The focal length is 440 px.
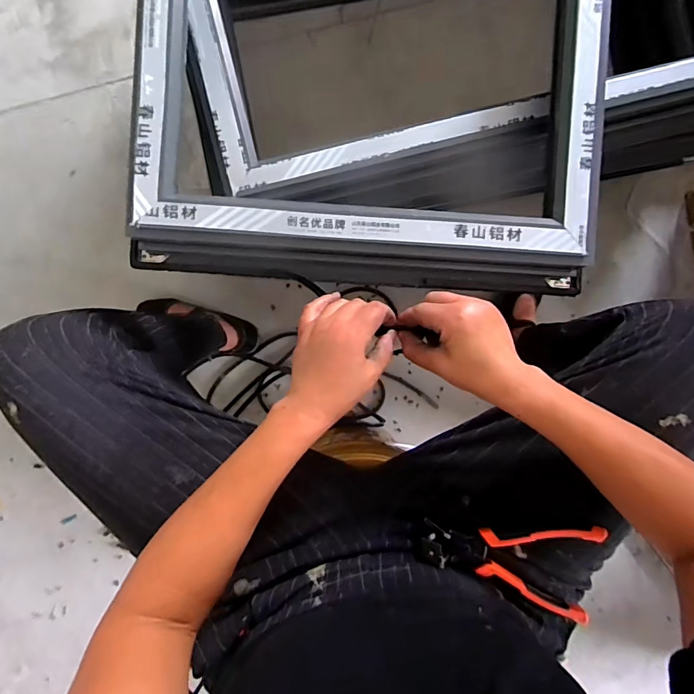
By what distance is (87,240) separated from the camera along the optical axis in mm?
940

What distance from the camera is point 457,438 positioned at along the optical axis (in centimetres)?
48.2

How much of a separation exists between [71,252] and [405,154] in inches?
30.09

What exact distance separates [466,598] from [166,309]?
2.437 ft

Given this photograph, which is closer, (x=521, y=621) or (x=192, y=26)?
(x=521, y=621)

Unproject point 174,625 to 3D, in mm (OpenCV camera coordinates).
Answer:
(-134, 216, 339)

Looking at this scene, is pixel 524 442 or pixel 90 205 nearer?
pixel 524 442

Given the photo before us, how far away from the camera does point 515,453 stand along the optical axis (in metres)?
0.457

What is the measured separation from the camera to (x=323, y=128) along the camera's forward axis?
99.8 centimetres

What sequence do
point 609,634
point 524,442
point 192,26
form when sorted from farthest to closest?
point 609,634 → point 192,26 → point 524,442

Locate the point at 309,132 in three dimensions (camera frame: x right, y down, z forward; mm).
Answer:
(-86, -489, 992)

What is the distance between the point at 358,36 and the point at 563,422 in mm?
945

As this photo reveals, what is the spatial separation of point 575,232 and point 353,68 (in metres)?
0.742

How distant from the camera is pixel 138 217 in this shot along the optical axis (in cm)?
45.7

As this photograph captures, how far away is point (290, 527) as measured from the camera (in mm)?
453

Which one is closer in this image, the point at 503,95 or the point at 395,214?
the point at 395,214

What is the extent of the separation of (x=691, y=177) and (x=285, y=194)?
37.13 inches

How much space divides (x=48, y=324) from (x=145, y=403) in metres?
0.130

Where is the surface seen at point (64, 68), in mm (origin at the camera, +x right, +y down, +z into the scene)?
(-594, -584, 916)

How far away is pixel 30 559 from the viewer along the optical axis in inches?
36.70

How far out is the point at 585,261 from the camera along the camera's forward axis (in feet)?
1.542

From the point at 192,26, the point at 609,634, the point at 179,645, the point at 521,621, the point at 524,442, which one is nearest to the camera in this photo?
the point at 179,645

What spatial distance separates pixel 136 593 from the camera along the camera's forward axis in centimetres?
33.7
